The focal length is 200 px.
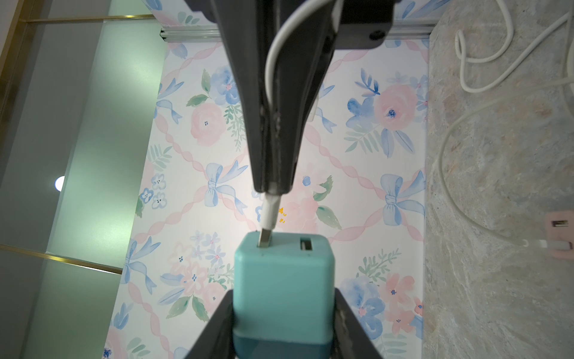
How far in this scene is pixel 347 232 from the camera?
0.600m

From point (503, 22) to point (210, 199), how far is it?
775 mm

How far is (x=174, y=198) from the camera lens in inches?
27.29

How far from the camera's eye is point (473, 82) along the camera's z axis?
41.0cm

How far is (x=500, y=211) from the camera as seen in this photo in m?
0.324

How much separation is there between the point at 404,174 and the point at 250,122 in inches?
25.48

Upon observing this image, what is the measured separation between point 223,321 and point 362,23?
4.85 inches

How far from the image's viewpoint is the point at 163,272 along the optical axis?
664 mm

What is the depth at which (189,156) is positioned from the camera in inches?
27.74

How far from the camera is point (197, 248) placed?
657mm

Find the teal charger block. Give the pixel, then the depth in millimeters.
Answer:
[282, 277], 79 millimeters

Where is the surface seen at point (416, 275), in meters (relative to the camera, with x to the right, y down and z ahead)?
(0.367, 0.236, 0.548)

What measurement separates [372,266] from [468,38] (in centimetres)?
55.5

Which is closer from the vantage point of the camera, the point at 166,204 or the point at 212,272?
the point at 212,272

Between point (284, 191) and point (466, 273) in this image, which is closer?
point (284, 191)

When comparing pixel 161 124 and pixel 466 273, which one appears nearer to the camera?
pixel 466 273

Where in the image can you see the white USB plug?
(268,214)

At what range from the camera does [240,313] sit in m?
0.081

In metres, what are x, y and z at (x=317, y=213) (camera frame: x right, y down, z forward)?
(0.106, 0.089, 0.625)
